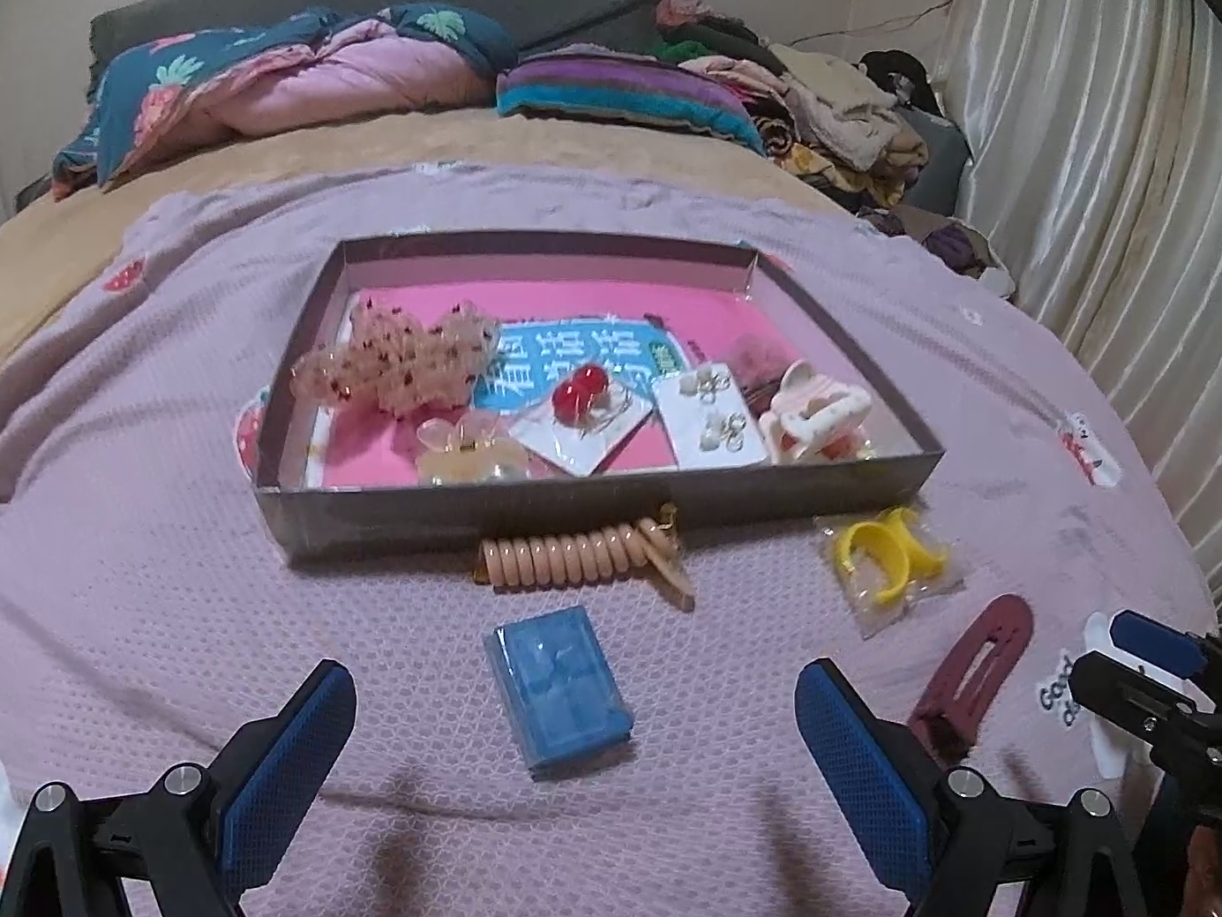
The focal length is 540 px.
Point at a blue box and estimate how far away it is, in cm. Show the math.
Pixel: (560, 696)
Endpoints: (505, 712), (609, 666)
Size in pixels = √((609 − 505)² + (712 − 666)²) = 114 px
Actual size ≈ 3.2 cm
Distance = focal length × actual size ÷ size in pixels = 540 × 3.2 ÷ 114 = 15.2 cm
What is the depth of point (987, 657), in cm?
18.6
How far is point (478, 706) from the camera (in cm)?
15.9
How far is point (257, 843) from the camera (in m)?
0.062
